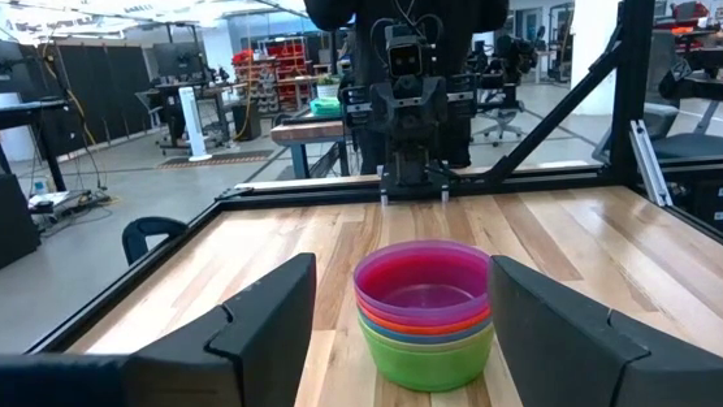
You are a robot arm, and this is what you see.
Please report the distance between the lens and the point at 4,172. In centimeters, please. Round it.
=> ~326 cm
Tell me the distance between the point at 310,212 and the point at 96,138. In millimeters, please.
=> ~4947 mm
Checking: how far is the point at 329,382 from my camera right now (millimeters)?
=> ~349 mm
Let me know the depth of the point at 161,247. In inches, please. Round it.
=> ~25 in
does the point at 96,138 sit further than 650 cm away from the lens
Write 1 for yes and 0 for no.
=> 0
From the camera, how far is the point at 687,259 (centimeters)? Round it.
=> ~47 cm
